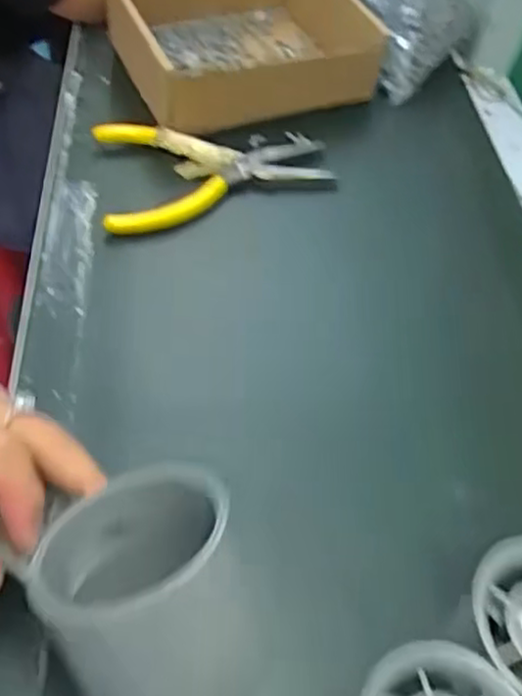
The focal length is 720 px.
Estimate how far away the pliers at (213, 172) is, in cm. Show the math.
Edge pixels: (92, 129), (335, 181)
Physical size across the view ≈ 15.7 cm
Size in pixels = √((335 − 92)² + (181 − 129)²) = 249 px
Depth = focal length × physical size / size in pixels = 720 × 15.7 / 249 = 45.4 cm
